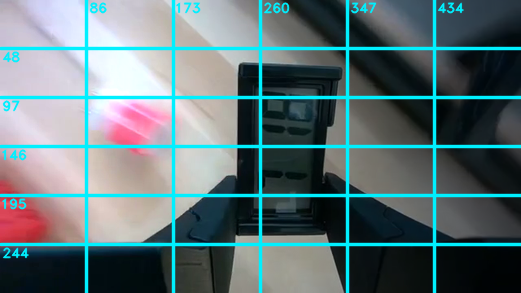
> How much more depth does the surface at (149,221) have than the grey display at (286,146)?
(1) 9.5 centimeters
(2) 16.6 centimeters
(1)
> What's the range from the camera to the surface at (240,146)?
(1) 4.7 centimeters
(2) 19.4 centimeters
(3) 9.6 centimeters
(3)
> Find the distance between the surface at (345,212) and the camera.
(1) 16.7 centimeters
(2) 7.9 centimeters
(2)
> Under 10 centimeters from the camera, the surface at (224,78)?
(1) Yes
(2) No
(2)
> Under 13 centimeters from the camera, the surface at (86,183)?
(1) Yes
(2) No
(2)
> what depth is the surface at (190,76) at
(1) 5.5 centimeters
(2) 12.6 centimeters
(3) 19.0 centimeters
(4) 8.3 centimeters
(3)
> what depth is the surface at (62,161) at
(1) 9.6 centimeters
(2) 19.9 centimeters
(2)
